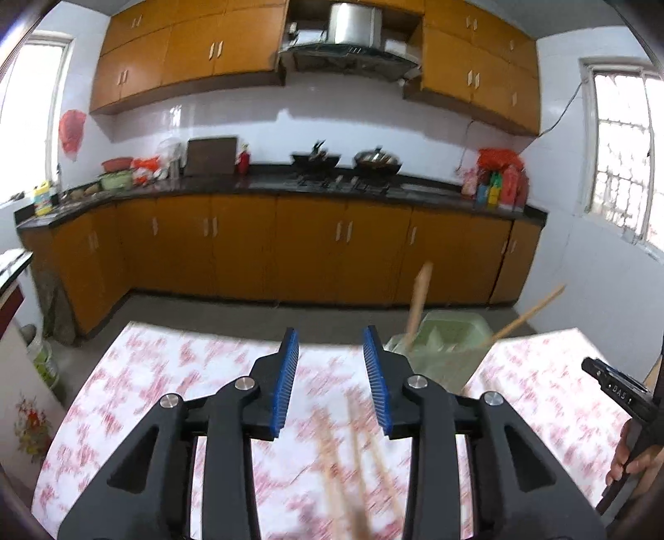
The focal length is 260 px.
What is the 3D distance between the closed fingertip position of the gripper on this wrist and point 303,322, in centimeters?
139.3

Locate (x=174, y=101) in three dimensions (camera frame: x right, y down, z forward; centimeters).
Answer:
(-123.0, -132.1, 140.8)

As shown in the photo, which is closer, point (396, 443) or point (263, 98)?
point (396, 443)

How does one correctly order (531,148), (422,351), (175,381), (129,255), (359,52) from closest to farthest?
(422,351)
(175,381)
(359,52)
(129,255)
(531,148)

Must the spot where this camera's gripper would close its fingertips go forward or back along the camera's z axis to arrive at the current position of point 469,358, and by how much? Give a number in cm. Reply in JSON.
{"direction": "forward", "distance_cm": 14.0}

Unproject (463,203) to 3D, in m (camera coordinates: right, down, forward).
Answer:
(0.852, -0.426, 1.454)

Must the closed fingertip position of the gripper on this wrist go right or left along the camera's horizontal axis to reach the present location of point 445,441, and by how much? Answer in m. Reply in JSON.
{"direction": "right", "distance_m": 0.031}

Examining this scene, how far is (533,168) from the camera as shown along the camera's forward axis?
146.9cm

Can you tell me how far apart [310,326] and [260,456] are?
3.990ft

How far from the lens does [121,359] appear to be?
0.322 m

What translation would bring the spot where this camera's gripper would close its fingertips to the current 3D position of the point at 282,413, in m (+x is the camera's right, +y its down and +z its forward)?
(-0.016, 0.015, -0.053)

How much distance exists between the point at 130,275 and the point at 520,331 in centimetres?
284.8

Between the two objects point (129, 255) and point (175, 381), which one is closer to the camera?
point (175, 381)

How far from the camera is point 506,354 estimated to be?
44.4 centimetres

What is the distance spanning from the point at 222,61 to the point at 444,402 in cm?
177.2

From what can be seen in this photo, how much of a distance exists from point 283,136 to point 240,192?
674mm

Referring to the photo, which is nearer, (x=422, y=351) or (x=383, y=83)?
(x=422, y=351)

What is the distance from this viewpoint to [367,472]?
9.38 inches

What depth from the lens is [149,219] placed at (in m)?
1.252

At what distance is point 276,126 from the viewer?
1592 millimetres

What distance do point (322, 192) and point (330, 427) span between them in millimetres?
1159

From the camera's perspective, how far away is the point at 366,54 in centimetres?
106.0

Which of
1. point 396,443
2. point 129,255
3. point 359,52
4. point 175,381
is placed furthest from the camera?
point 129,255

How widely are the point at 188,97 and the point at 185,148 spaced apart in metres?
0.426

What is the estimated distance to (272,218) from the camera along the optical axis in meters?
1.327

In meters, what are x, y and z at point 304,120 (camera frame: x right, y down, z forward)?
(-0.187, -1.059, 1.588)

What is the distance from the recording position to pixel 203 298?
5.188ft
